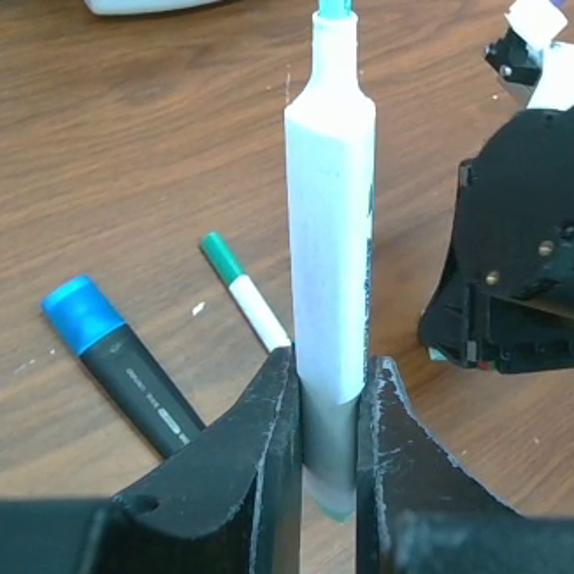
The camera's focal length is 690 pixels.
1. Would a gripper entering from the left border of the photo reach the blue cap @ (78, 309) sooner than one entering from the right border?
Yes
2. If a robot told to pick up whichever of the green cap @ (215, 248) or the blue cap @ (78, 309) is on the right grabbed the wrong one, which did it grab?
The blue cap
